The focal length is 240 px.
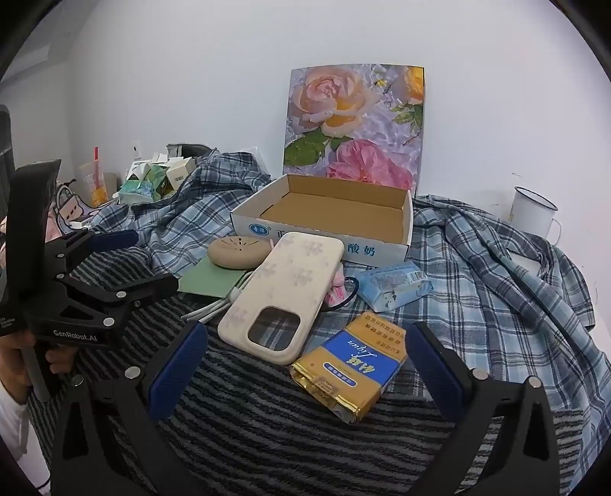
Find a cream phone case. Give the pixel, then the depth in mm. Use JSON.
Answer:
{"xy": [283, 294], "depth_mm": 200}

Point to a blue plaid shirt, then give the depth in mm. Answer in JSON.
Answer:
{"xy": [496, 286], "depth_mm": 209}

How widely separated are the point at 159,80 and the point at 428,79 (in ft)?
2.915

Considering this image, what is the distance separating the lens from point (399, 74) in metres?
0.327

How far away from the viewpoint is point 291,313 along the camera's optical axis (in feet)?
0.608

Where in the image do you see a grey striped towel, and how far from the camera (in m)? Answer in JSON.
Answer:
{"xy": [267, 420], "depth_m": 0.121}

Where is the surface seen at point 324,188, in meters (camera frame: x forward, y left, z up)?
(0.429, -0.036, 0.125)

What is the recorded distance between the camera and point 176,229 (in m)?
0.371

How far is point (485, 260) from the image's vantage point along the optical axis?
0.243 m

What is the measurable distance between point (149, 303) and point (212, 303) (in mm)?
87

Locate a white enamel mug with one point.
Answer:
(532,212)

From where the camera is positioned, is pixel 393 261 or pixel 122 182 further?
pixel 122 182

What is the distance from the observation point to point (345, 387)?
0.123 metres

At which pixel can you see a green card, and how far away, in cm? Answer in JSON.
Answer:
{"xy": [208, 282], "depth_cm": 22.4}

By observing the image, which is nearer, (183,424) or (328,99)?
(183,424)

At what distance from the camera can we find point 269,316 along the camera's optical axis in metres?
0.193

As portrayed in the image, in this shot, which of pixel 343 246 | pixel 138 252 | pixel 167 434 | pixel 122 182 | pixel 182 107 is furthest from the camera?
pixel 122 182

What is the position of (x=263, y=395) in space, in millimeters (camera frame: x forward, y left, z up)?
(137, 28, -95)

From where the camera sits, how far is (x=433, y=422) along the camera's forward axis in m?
0.109

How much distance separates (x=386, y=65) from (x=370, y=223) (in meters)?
0.334

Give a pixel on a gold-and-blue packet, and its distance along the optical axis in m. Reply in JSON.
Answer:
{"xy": [351, 366], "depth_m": 0.138}

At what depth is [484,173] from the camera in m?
0.373

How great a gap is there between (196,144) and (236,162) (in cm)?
20.5
